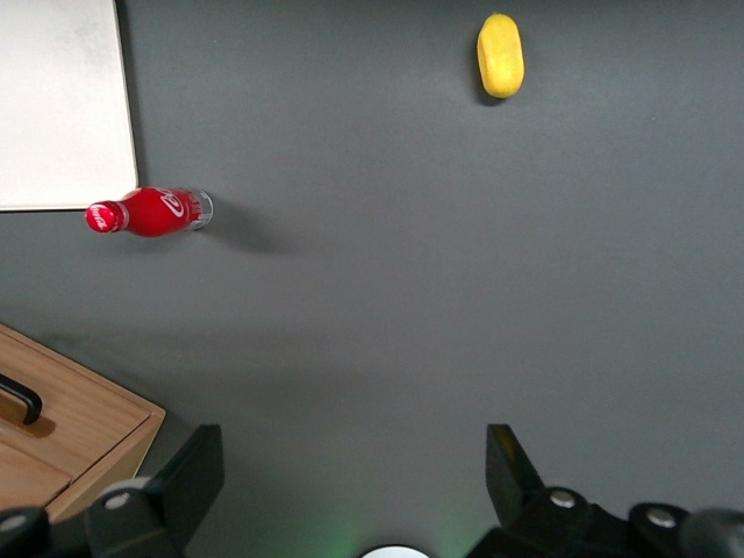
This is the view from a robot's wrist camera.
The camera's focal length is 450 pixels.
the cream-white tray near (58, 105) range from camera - 54.3 cm.
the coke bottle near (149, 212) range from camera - 44.2 cm.
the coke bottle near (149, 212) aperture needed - 5.2 cm.
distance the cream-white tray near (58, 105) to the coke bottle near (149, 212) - 24.2 cm.
